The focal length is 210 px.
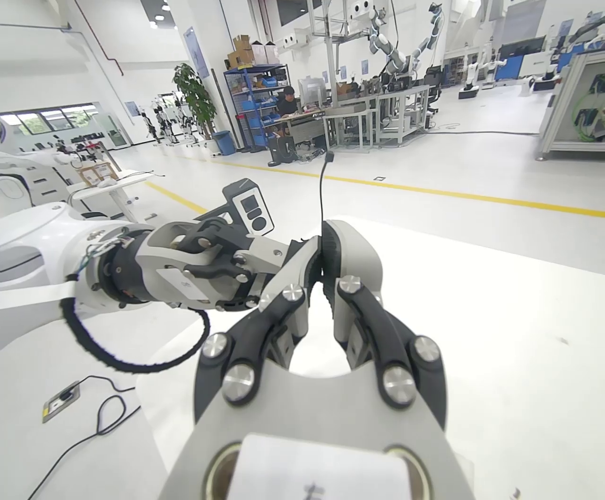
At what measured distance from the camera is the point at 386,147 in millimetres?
3820

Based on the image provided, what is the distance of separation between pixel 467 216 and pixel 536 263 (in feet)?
5.06

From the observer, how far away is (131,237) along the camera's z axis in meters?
0.17

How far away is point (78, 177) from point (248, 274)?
9.958 feet

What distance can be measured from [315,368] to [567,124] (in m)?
3.38

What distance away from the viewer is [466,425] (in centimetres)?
23.9

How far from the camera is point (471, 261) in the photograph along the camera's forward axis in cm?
44.0

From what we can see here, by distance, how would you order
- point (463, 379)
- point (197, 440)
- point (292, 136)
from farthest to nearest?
1. point (292, 136)
2. point (463, 379)
3. point (197, 440)

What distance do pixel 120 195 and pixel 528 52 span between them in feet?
24.03

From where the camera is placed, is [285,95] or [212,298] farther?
[285,95]

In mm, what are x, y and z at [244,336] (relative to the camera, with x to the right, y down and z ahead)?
(-25, 34, 69)

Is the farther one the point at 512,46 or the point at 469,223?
the point at 512,46

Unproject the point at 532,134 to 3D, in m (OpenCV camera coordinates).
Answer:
(3.044, -1.422, 3.021)

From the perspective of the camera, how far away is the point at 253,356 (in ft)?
0.21

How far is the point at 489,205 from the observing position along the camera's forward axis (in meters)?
1.80

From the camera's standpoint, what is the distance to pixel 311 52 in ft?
14.98

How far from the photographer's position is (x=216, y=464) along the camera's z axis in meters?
0.05
